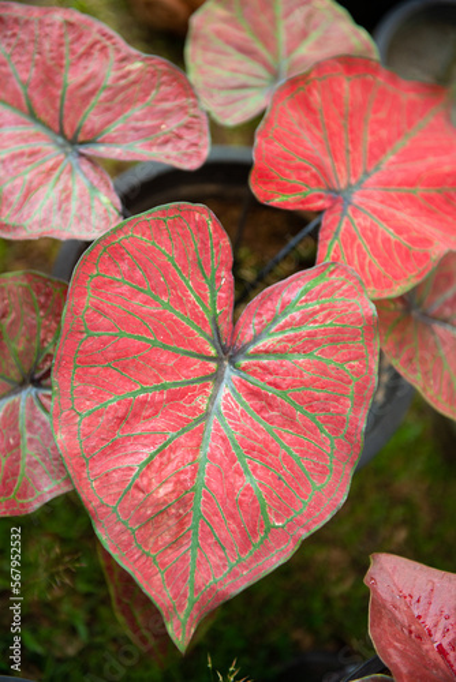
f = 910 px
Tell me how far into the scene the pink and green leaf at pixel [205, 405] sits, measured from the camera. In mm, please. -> 426 millimeters
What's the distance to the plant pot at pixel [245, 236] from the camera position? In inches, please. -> 26.6 inches
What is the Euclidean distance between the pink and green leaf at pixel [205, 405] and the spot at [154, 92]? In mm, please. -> 177 millimeters
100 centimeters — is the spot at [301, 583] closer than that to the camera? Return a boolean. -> True
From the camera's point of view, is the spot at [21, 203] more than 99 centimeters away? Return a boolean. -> False
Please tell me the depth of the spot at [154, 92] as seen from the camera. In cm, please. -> 48.8 centimeters
